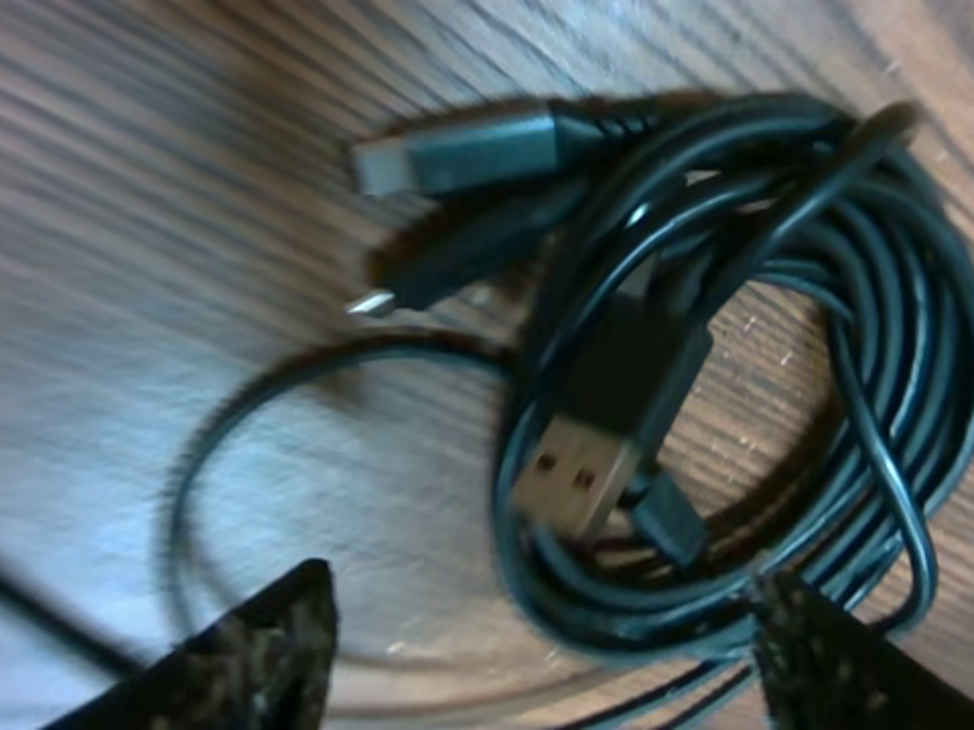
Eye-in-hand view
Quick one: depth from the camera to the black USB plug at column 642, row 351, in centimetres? 10.4cm
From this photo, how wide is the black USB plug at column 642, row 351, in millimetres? 19mm
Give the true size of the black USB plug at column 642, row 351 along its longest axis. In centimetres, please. 3.8cm
